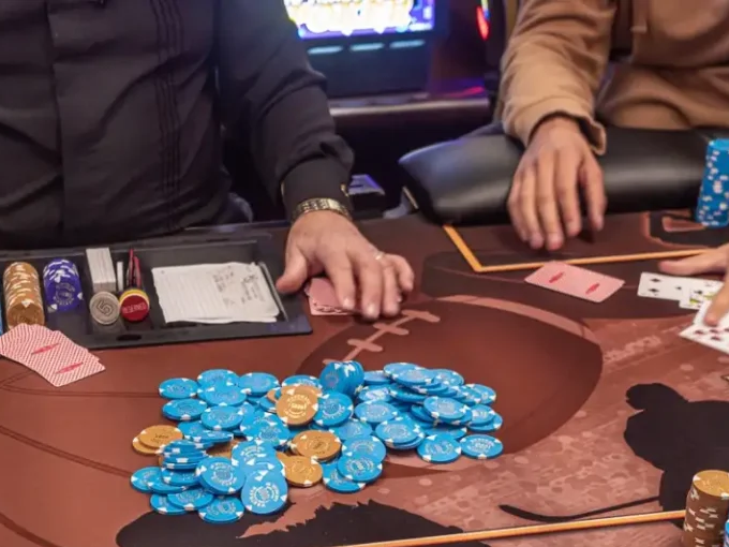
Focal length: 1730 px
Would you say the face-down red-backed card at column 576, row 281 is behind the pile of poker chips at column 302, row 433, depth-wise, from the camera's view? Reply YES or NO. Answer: YES
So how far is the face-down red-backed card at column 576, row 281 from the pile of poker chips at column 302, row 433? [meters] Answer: 0.39 meters or so.
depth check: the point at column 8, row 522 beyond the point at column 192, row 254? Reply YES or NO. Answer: NO
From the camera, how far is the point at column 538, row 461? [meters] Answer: It's roughly 1.34 meters from the lens.
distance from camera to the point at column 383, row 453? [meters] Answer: Roughly 1.34 meters.
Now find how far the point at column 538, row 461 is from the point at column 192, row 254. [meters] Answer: Around 0.46 meters.
